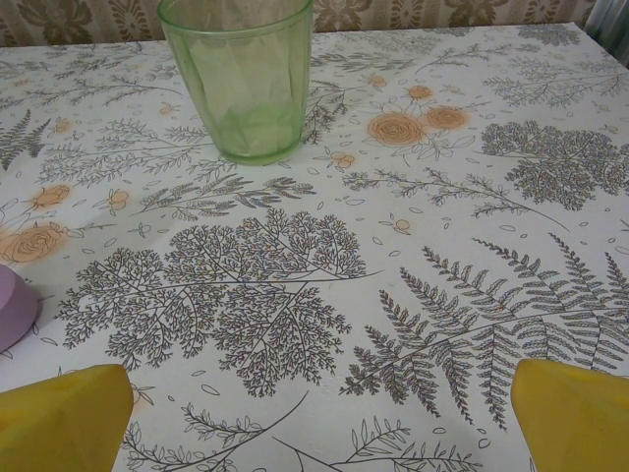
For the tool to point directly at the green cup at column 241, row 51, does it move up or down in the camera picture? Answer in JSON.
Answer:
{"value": "up"}
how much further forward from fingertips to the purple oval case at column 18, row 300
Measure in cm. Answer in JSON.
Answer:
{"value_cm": 7.5}
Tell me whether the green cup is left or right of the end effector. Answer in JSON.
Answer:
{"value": "left"}
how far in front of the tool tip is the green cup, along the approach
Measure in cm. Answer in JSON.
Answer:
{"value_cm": 14.0}
